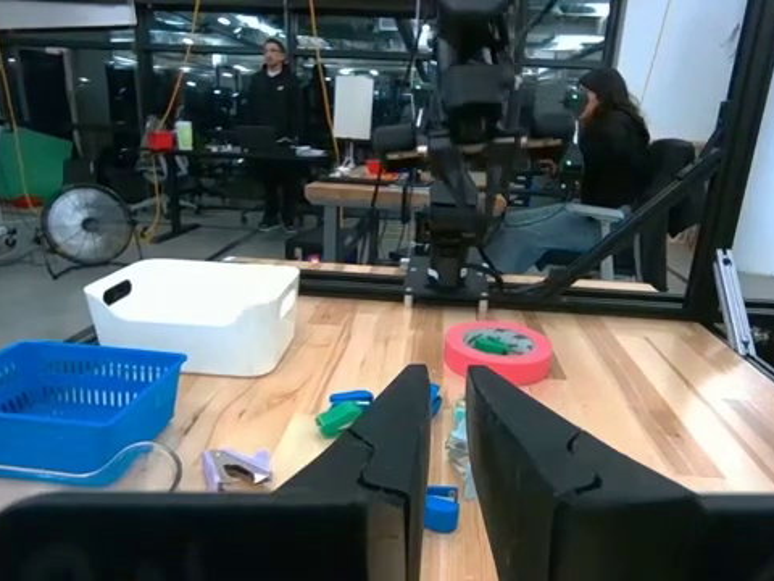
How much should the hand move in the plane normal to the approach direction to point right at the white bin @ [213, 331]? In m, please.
0.193 m to the left; 0.149 m down
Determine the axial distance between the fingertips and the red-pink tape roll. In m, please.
0.378 m
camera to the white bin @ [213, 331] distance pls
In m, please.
0.503 m
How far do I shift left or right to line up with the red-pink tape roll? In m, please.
0.114 m to the right
